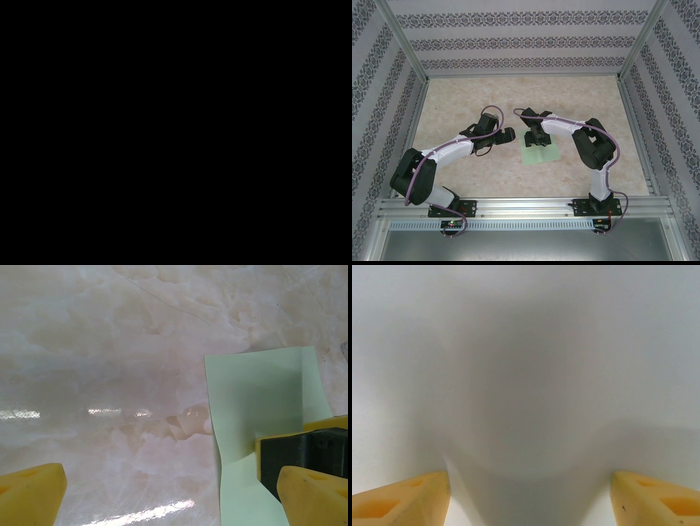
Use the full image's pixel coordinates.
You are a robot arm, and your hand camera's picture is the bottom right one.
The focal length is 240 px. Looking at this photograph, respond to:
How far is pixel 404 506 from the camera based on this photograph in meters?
0.065

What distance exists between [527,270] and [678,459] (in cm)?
8.5

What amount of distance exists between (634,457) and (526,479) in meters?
0.042

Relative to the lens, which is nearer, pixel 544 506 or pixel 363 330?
pixel 363 330

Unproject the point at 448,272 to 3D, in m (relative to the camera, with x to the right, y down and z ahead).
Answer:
(-0.022, -0.036, 0.068)

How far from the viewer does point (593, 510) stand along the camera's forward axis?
3.80 inches

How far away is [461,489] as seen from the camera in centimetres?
9.4

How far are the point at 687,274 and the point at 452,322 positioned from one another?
0.071 meters

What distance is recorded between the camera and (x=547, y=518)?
9.8cm

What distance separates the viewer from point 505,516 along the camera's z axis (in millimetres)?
98

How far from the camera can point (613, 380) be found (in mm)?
78

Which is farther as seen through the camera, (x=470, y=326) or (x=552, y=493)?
(x=552, y=493)

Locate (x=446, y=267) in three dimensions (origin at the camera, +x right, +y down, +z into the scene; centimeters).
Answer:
(-2.3, -3.7, 6.8)

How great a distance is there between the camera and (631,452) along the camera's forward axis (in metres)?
0.087

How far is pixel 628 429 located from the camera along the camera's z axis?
84 millimetres

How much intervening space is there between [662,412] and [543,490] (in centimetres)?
5.3
